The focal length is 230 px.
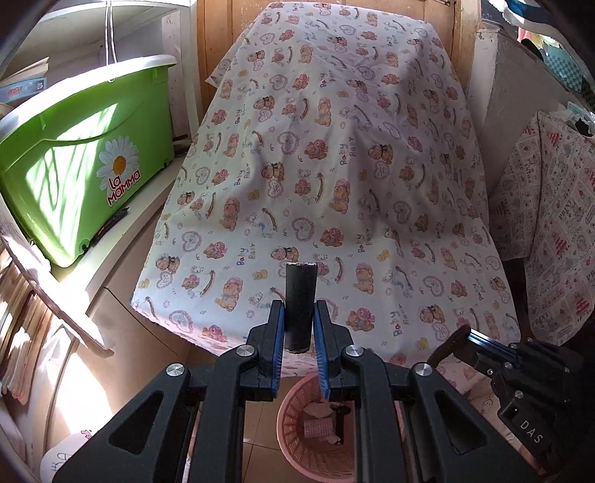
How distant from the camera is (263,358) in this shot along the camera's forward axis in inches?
3.00

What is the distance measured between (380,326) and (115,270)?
41.2cm

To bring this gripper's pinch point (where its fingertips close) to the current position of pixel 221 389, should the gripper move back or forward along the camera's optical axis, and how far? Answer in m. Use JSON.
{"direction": "back", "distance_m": 0.072}

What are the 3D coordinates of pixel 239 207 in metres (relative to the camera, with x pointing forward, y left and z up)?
(0.330, 0.085, 0.060)

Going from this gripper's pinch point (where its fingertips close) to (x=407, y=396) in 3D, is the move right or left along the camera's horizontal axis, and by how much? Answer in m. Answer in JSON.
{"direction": "right", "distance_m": 0.038}

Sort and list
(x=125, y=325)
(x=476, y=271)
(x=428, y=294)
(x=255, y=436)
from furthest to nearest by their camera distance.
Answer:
(x=255, y=436) > (x=125, y=325) > (x=476, y=271) > (x=428, y=294)

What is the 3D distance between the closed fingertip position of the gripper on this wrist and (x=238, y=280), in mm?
164

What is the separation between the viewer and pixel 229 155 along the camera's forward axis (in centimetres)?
35.1

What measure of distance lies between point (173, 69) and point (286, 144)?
404 mm

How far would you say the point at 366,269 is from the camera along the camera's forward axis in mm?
295

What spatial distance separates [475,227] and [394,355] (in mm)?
327

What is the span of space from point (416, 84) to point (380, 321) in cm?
40.7

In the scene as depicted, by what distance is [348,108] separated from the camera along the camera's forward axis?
0.902 ft

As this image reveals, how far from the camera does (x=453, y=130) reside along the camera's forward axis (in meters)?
0.334

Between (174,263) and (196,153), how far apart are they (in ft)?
0.720

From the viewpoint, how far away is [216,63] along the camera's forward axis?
1.579 feet

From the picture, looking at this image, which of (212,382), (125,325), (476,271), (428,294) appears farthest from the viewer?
(125,325)

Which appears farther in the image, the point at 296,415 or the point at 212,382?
the point at 296,415

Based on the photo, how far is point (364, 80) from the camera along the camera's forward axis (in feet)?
0.971

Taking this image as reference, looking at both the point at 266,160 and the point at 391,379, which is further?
the point at 266,160

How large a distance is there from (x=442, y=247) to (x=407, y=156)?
161 millimetres

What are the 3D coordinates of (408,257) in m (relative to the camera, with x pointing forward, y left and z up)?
(0.309, -0.166, -0.014)

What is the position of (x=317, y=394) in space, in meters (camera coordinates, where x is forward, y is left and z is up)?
(0.481, -0.051, -0.362)

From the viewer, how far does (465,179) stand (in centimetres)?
37.1

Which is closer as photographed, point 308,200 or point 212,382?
point 212,382

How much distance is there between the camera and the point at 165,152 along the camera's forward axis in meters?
0.446

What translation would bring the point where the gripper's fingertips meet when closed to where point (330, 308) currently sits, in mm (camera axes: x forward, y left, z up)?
(122, -40, -35)
